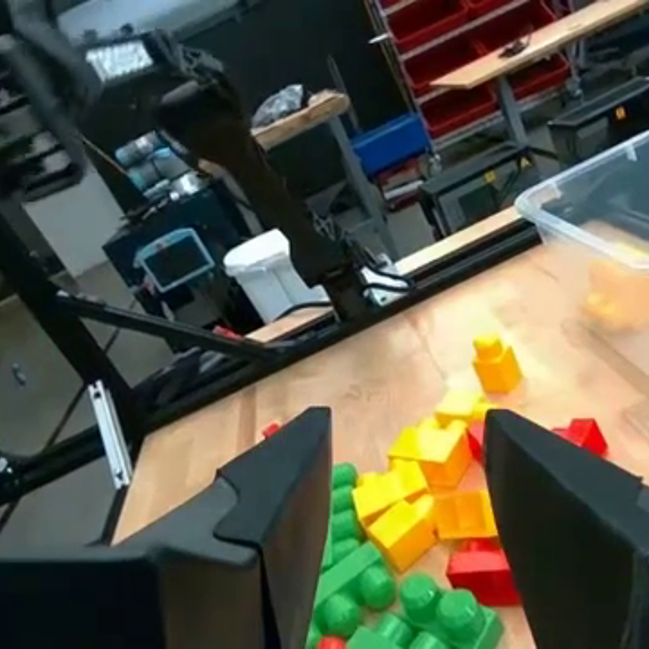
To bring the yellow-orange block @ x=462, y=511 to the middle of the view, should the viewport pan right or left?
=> right
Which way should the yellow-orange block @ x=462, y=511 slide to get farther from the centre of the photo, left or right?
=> right
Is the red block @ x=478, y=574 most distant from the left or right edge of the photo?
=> left
